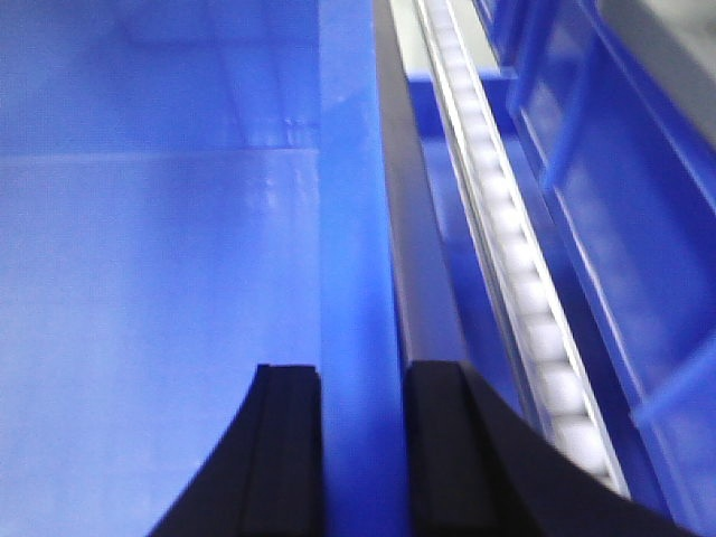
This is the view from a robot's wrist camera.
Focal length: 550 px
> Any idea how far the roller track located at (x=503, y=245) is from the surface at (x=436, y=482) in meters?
0.399
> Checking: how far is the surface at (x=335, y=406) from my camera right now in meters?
0.105
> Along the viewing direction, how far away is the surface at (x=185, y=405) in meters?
0.261
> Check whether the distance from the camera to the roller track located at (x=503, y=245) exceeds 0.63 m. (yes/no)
no
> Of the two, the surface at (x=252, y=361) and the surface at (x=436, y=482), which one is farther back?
surface at (x=252, y=361)
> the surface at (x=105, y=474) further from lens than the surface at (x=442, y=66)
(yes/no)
no
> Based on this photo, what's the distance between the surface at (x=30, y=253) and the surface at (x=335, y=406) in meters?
0.257
